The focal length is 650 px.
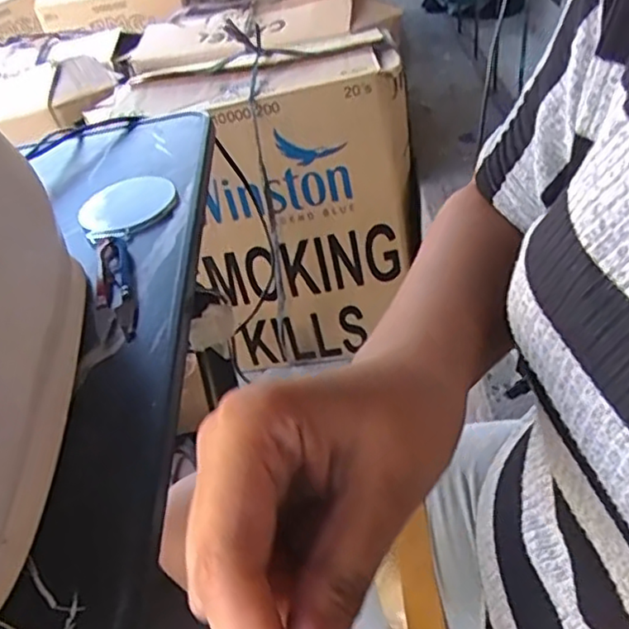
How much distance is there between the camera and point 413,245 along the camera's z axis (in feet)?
3.996

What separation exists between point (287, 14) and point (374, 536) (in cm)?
126.4

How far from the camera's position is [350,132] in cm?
107.3

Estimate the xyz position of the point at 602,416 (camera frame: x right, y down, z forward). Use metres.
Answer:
(0.091, 0.032, 0.202)

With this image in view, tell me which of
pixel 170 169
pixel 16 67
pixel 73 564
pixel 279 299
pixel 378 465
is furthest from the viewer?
pixel 16 67

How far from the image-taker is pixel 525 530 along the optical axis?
0.308m

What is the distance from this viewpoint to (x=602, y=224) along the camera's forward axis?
20.4 centimetres

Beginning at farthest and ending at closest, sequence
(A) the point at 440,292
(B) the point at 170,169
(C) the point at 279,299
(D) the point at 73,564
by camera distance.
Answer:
(C) the point at 279,299, (B) the point at 170,169, (A) the point at 440,292, (D) the point at 73,564

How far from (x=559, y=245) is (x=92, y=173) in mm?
449

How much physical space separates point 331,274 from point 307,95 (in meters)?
0.336

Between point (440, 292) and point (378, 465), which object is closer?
point (378, 465)

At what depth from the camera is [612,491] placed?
0.204 meters

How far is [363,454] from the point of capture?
7.25 inches

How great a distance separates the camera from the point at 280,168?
109.3 cm

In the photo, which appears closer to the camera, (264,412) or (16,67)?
(264,412)

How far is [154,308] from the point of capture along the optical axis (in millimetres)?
396

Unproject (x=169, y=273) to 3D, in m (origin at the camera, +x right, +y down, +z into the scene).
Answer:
(-0.095, -0.027, 0.426)

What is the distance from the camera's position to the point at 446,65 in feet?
5.167

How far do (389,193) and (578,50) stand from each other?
898mm

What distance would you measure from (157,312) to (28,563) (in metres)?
0.162

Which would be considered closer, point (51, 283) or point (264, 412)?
point (264, 412)

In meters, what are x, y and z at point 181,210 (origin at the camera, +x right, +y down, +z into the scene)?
(-0.097, -0.076, 0.479)

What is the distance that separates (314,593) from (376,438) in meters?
0.047
